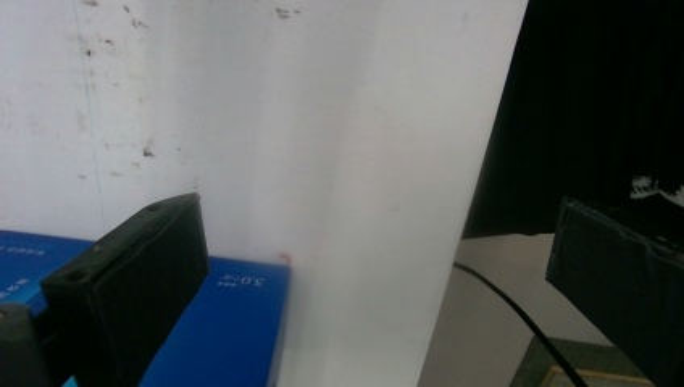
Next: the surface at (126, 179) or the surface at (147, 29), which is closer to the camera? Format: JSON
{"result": "surface at (147, 29)"}
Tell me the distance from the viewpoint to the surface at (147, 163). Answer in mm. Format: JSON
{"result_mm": 269}
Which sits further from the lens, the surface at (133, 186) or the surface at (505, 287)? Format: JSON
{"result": "surface at (505, 287)"}
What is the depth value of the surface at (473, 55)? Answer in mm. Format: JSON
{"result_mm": 245}
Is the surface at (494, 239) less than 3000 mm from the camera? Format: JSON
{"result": true}
